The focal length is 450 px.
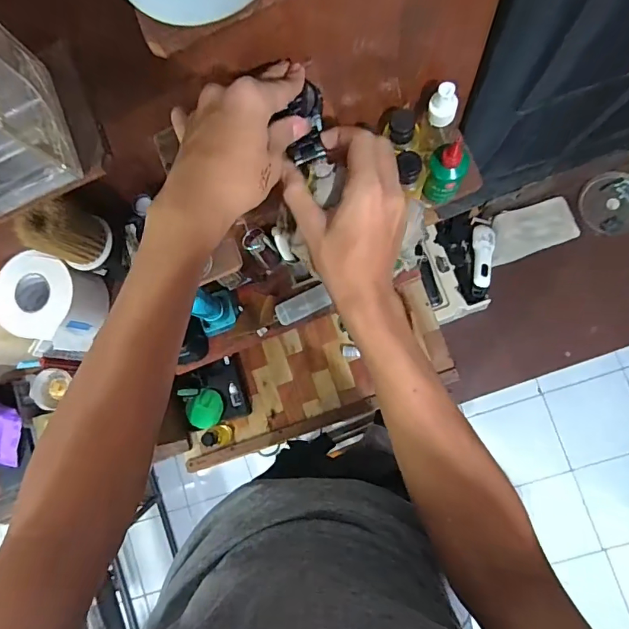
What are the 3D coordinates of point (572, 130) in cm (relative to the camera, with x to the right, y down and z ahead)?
(36.8, -25.9, 67.6)

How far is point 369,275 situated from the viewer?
0.330 m

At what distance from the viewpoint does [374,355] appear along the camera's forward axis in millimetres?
335

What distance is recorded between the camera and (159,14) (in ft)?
0.690

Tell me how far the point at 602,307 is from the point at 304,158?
0.905 m

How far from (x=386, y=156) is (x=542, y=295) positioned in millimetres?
835

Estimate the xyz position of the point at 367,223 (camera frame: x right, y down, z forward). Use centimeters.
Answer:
(3.7, -6.2, 32.1)

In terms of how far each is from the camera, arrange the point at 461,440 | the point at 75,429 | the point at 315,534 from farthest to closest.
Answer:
1. the point at 315,534
2. the point at 461,440
3. the point at 75,429

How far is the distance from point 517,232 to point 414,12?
2.461ft

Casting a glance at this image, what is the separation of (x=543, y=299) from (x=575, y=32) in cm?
67.4

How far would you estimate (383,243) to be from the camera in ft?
1.082

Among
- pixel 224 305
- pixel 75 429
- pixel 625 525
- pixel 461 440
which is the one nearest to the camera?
pixel 75 429

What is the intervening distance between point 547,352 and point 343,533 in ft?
2.679

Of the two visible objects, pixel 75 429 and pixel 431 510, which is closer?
pixel 75 429

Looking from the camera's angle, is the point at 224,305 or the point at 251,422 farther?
the point at 251,422

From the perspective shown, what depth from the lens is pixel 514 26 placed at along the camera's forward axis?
431 mm

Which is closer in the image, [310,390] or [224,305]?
[224,305]

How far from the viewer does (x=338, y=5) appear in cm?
34.9

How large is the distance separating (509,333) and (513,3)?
760 millimetres

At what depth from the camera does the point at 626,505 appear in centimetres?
156.4

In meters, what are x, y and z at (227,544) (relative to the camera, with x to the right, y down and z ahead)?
(-0.076, 0.202, 0.375)

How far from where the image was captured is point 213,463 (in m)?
0.883

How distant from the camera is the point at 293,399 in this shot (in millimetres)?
892
